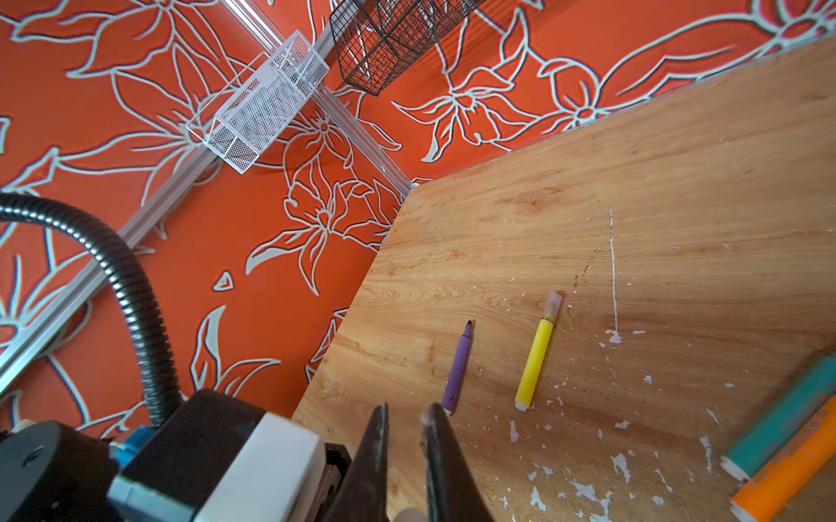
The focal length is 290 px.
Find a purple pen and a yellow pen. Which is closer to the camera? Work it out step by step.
Purple pen: pixel (460, 363), depth ≈ 39.7 cm
Yellow pen: pixel (553, 303), depth ≈ 35.5 cm
Comparison: 35.5 < 39.7
Closer: yellow pen
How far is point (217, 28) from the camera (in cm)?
63.0
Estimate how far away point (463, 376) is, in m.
0.395
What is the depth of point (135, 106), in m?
0.536
